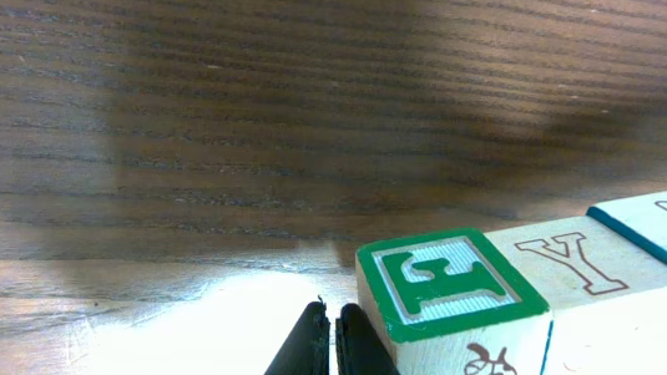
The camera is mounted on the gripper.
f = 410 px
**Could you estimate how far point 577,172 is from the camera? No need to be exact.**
about 0.13 m

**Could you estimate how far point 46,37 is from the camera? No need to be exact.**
about 0.09 m

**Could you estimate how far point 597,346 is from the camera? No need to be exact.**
about 0.08 m

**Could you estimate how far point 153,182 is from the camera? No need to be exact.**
about 0.10 m

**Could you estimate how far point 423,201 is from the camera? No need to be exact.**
about 0.12 m

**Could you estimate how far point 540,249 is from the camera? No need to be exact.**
about 0.09 m

